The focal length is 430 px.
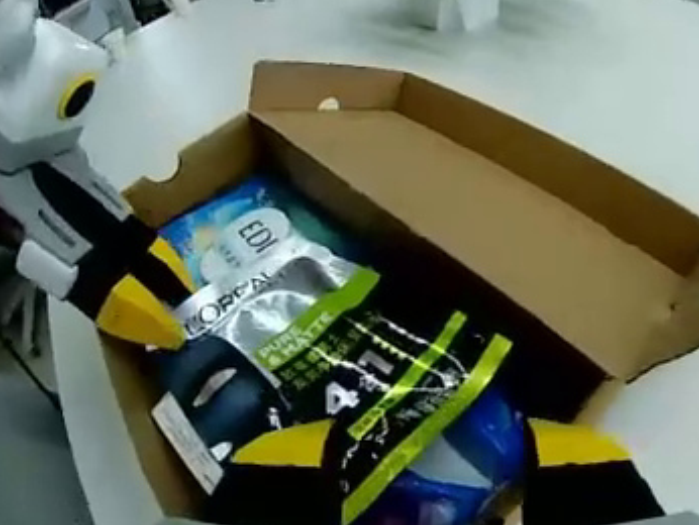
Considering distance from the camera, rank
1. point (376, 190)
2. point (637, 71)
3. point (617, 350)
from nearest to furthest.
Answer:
point (617, 350) < point (376, 190) < point (637, 71)

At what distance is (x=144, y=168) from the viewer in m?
0.478

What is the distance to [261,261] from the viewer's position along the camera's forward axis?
261mm

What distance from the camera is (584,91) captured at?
14.91 inches

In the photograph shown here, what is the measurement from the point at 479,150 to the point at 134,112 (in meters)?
0.590

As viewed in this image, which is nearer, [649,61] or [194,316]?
[194,316]

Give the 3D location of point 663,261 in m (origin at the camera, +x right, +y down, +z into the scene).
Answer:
(0.196, 0.002, 0.216)

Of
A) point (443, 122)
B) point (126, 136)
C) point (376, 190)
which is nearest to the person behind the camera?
point (376, 190)

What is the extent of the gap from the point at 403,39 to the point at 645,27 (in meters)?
0.396

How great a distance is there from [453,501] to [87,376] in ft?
0.972

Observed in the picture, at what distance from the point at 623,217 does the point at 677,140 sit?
0.551 ft

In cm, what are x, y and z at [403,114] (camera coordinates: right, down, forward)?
(4.7, -13.7, 37.3)

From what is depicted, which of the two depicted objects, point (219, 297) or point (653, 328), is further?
point (219, 297)

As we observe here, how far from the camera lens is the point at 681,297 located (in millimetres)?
164

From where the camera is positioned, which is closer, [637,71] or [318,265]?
[318,265]

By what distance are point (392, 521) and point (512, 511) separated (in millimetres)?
48

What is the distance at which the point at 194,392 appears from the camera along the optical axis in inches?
7.18

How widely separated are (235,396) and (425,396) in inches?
3.19

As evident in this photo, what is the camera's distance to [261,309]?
0.719ft

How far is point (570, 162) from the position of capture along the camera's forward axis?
10.12 inches

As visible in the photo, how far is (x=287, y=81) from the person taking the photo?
307 mm

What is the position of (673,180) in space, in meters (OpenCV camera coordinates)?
(0.265, -0.066, 0.273)

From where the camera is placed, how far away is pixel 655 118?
32.7 centimetres
